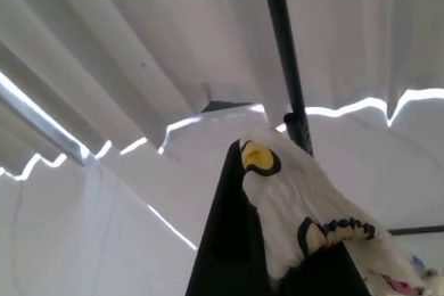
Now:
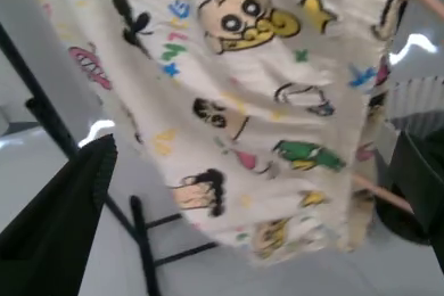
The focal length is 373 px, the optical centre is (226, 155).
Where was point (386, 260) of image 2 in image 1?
out of view
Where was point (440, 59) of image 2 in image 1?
out of view
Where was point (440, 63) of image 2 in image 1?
out of view
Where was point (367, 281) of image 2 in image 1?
out of view
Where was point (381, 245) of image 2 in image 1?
out of view
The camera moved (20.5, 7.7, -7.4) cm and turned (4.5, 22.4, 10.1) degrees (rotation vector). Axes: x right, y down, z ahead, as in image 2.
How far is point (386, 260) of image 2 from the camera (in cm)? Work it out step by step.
Match in image 1: out of view, so can't triangulate
Estimated depth ~ 117.1 cm
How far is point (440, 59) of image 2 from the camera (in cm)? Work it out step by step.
Match in image 1: out of view, so can't triangulate
Estimated depth ~ 162.7 cm
